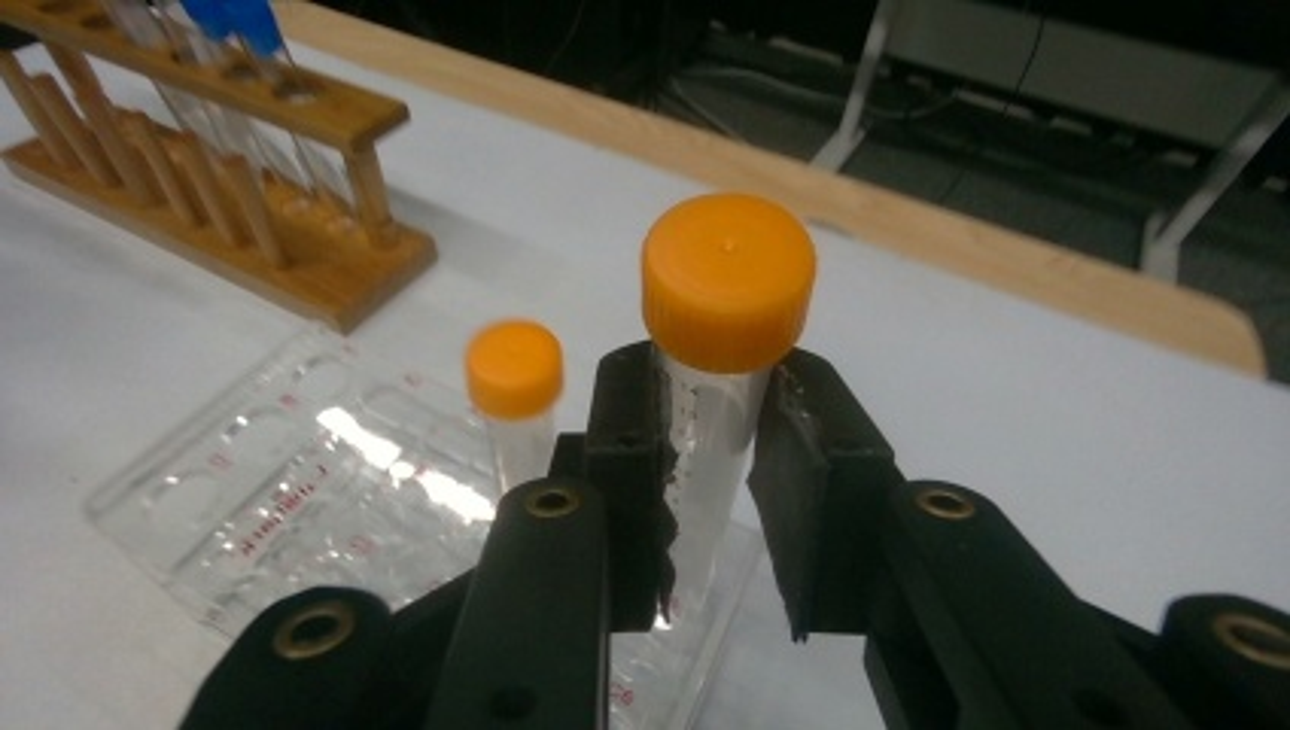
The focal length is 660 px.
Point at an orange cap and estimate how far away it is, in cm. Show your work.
Position in the image: (728, 257)
Opposite edges: (728, 196), (728, 372)
Span in pixels = 372 − 196 = 176 px
Real span ≈ 2.1 cm
Depth = focal length × real span / span in pixels = 660 × 2.1 / 176 = 7.9 cm
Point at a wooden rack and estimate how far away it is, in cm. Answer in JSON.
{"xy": [311, 244], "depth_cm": 32.3}
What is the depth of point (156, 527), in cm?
16.1
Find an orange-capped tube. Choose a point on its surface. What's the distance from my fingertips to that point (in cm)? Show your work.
Where the fingertips would meet: at (696, 402), depth ≈ 11.2 cm
Orange-capped tube: at (512, 354), depth ≈ 14.0 cm
Ahead = object depth − fingertip depth = 14.0 − 11.2 = 2.8 cm
Right of the fingertips ≈ -3.7 cm
Down from the fingertips ≈ -0.9 cm
Straight-line distance = √(ahead² + right² + down²) = √(2.8² + (-3.7)² + (-0.9)²) = 4.7 cm
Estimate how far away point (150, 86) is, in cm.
43.8
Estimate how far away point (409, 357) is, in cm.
29.7
